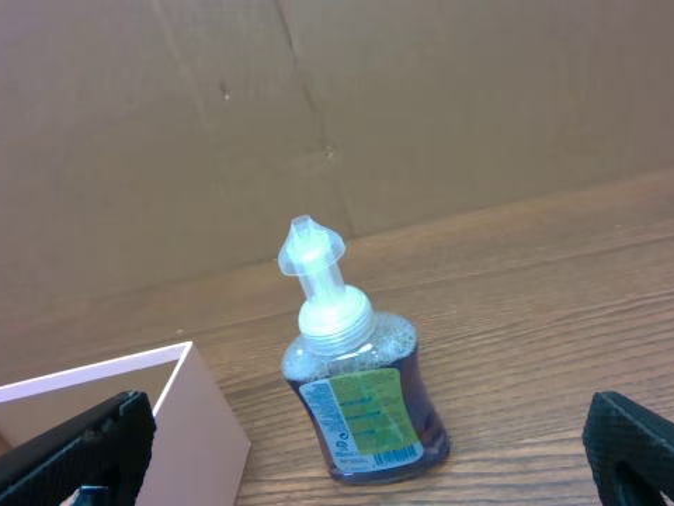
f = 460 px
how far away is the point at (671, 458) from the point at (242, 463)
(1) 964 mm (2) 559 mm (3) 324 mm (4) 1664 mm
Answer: 3
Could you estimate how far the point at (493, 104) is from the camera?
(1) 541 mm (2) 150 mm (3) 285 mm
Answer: 1
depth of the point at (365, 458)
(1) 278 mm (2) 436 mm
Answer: 1
